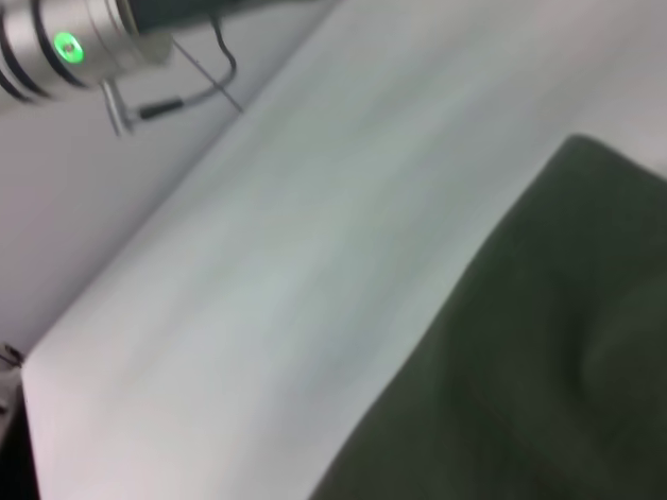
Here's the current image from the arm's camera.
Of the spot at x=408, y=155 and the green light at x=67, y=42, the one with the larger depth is the spot at x=408, y=155.
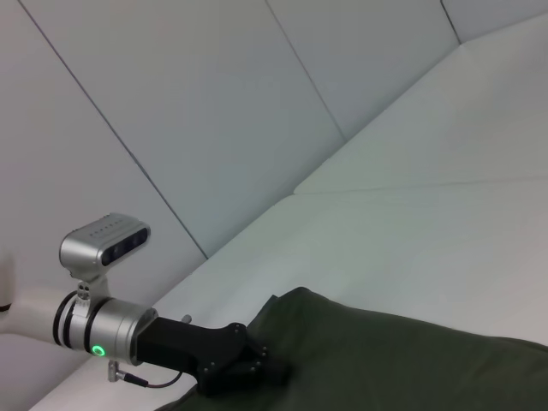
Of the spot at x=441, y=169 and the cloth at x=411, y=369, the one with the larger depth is the spot at x=441, y=169.
